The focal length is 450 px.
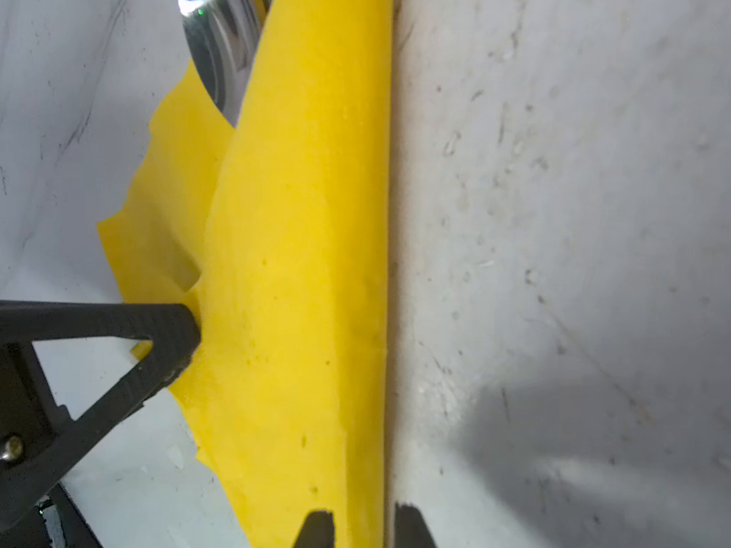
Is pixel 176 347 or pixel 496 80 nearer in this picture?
pixel 496 80

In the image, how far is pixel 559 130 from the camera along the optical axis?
8.3 centimetres

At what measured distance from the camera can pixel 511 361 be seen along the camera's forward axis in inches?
3.79

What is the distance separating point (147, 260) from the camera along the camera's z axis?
0.193 meters

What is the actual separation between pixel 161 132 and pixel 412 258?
0.122 meters

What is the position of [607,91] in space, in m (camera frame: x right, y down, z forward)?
(0.041, -0.029, 0.078)

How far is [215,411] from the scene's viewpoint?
0.551ft

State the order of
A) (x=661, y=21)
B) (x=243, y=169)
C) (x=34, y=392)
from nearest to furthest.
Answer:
1. (x=661, y=21)
2. (x=243, y=169)
3. (x=34, y=392)

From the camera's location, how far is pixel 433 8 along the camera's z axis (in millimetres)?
96

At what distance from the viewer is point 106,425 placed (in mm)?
149

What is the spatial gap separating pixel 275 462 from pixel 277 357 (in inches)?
1.41

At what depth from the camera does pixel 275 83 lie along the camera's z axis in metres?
0.109

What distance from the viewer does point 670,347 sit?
7.7cm

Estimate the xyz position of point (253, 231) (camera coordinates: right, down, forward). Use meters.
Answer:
(-0.032, -0.011, 0.128)

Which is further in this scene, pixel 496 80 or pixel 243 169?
pixel 243 169

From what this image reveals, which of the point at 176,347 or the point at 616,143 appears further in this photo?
the point at 176,347

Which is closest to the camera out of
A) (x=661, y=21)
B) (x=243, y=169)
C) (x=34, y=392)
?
(x=661, y=21)

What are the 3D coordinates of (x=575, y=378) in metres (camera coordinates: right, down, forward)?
(0.040, 0.019, 0.088)

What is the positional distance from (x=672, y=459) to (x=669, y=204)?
41mm

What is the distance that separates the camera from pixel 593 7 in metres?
0.077

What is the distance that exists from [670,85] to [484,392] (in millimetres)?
64

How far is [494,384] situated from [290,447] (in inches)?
2.73
